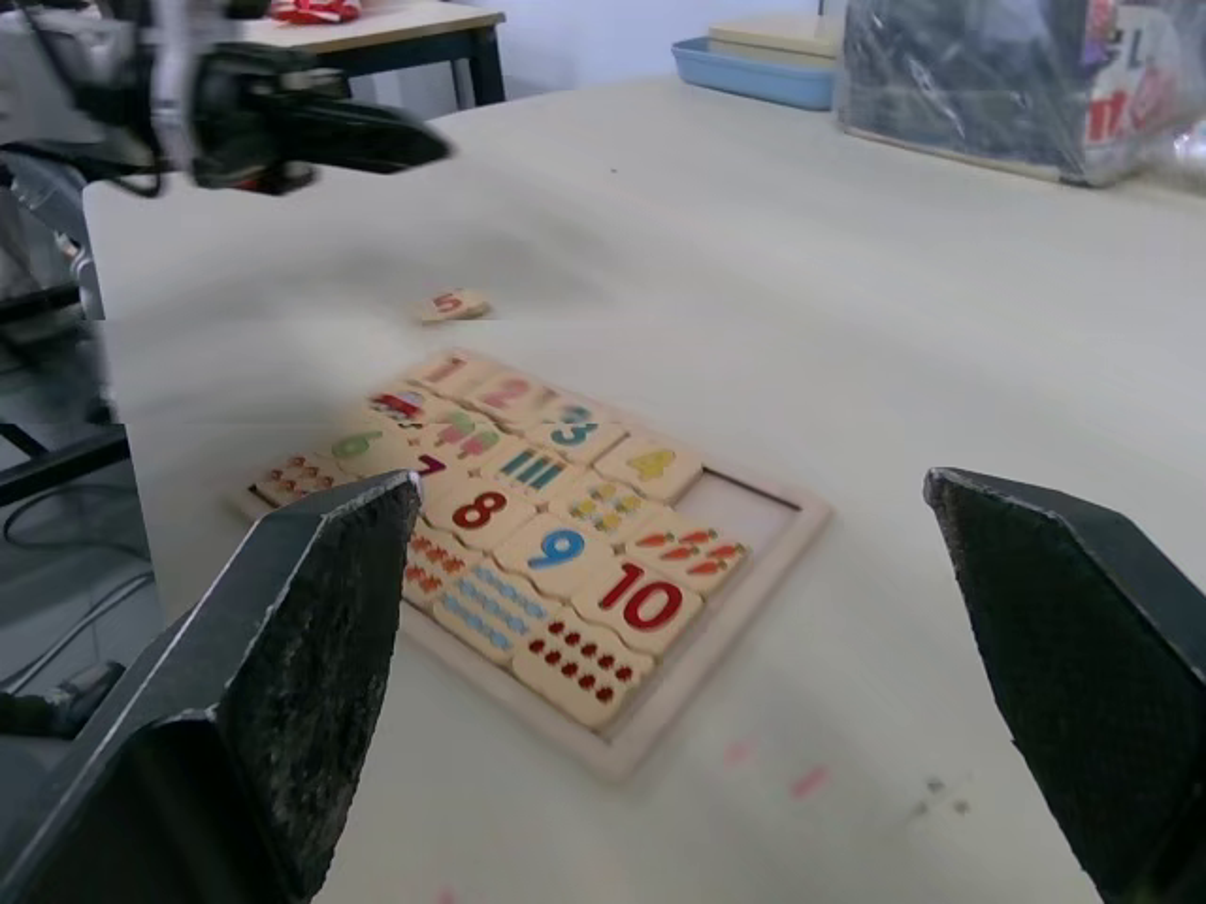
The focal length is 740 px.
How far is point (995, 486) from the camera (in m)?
0.087
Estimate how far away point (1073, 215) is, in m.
0.454
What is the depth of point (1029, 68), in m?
0.480
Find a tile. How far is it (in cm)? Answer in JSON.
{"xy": [575, 663], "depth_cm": 21.9}
